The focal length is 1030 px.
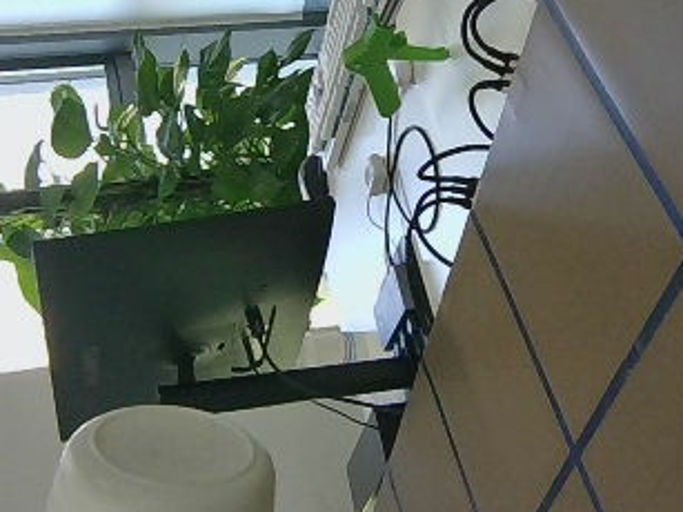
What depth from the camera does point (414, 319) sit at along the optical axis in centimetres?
126.5

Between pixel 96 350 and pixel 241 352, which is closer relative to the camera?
pixel 96 350

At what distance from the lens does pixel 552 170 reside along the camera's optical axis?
0.744 m

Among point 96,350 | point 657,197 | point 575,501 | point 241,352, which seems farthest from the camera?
point 241,352

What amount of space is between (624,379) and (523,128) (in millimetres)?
207

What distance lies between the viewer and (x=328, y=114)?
5.068 feet

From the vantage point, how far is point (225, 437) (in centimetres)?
36.3

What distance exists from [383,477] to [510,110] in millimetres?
632

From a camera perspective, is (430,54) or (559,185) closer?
(559,185)

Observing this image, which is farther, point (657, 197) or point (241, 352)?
point (241, 352)

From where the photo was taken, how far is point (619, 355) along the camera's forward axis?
0.687 metres

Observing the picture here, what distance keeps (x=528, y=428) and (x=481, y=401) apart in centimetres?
9.6

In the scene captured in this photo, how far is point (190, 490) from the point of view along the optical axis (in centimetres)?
33.8

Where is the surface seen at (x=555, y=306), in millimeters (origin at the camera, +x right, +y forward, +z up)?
(159, 771, -37)

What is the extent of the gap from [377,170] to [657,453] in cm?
78.6

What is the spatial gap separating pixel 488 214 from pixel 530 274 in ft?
0.288

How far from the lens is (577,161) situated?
0.704m

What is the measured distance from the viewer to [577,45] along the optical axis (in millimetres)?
681

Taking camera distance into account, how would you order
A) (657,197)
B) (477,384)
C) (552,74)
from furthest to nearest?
(477,384), (552,74), (657,197)

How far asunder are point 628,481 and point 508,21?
41.5 cm

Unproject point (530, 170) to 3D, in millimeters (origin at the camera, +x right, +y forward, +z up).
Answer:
(143, 778, 65)

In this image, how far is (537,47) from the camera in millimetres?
741

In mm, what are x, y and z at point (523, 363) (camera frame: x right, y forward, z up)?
(147, 841, -87)
